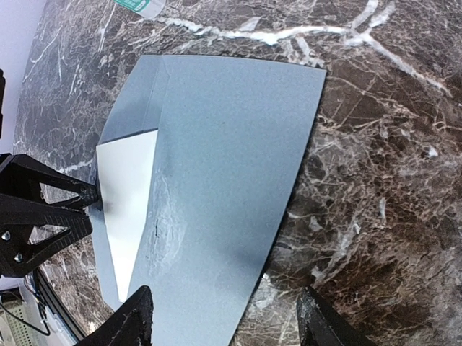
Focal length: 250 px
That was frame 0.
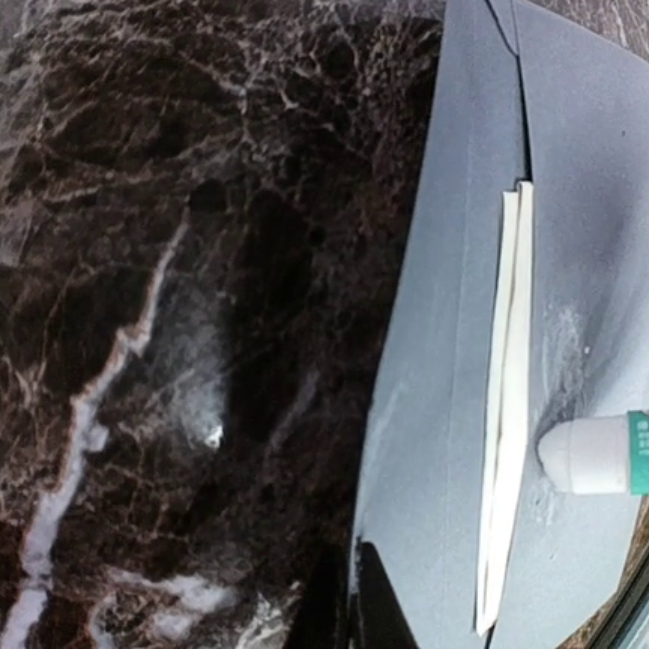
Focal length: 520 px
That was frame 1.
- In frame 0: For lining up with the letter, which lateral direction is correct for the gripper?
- left
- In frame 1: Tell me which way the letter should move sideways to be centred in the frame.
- left
